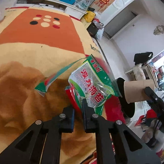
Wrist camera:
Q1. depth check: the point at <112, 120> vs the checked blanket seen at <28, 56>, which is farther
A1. The point at <112, 120>

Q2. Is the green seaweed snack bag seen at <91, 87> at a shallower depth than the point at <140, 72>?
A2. Yes

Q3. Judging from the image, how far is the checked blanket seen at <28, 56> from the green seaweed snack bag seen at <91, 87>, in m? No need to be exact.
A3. About 0.13m

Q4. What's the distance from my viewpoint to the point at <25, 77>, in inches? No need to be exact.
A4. About 4in

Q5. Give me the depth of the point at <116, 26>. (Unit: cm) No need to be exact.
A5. About 289cm

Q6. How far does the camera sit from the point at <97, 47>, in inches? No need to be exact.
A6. About 12in

